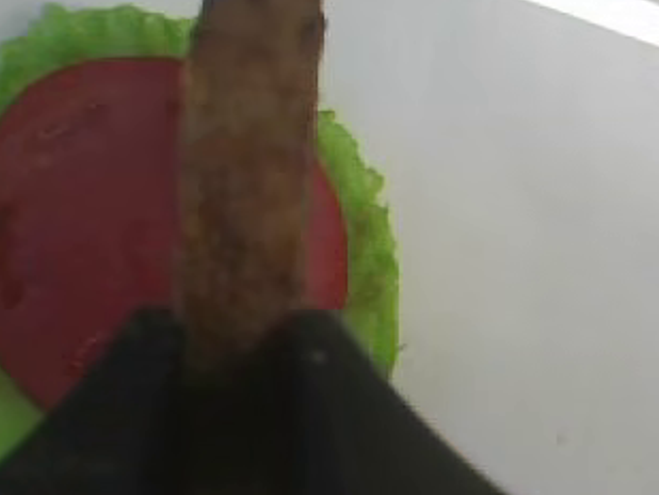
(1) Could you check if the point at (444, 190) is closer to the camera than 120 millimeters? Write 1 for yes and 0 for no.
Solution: 0
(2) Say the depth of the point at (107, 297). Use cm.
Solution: 22.1 centimeters.
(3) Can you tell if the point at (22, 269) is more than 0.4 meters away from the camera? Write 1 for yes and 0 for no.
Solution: 0
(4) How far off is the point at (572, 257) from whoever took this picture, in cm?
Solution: 25.0 centimeters.
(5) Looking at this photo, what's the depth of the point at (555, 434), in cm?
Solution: 25.5 centimeters.
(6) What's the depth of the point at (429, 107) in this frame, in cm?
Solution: 24.5 centimeters.
